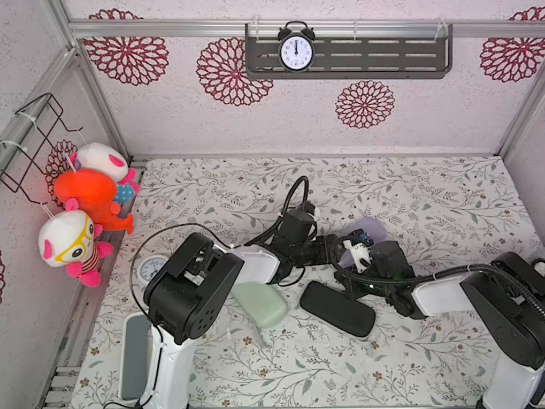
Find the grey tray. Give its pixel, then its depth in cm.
(135, 332), 84.2 cm
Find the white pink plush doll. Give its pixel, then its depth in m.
(95, 156), 0.961 m
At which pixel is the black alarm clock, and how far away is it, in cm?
(297, 53), 92.0 cm
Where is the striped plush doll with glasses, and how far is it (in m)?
(67, 238), 0.813 m
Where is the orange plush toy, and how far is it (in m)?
(83, 189), 0.916 m
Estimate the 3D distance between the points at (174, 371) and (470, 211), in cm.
87.4
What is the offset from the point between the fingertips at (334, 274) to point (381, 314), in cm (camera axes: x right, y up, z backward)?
10.3, -8.2, 5.4
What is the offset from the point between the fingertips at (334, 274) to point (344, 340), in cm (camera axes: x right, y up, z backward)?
1.4, -12.7, 9.6
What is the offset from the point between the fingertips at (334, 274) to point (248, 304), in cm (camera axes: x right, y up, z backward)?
-20.3, -5.6, 6.5
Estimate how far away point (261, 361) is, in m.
0.85
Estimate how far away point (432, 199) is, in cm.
114.3
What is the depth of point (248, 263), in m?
0.64
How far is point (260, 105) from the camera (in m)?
1.15
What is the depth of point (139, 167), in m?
1.25
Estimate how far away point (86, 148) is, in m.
0.96
